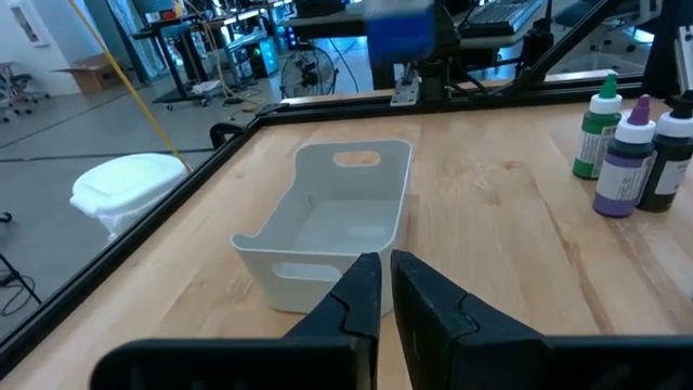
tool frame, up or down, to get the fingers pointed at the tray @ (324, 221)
down
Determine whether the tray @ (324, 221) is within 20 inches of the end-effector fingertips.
yep
